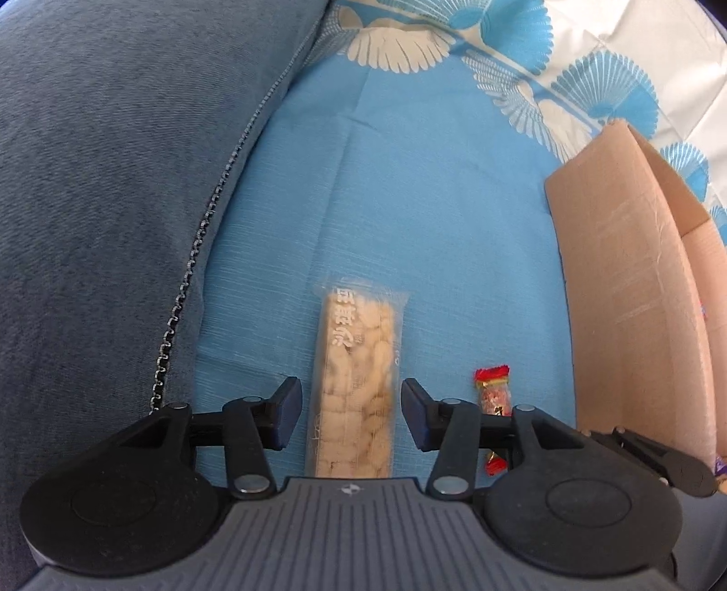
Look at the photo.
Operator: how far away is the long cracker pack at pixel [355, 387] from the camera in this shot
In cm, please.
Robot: About 16.1 centimeters from the camera.
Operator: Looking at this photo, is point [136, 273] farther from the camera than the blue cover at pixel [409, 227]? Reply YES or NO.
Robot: NO
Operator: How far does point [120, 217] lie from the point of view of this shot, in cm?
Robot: Estimated at 8.1 centimeters.
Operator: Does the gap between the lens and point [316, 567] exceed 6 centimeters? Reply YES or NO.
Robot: NO
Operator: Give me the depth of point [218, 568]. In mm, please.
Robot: Its depth is about 37 millimeters.
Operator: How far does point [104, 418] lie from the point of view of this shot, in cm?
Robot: Maybe 8.4 centimeters.
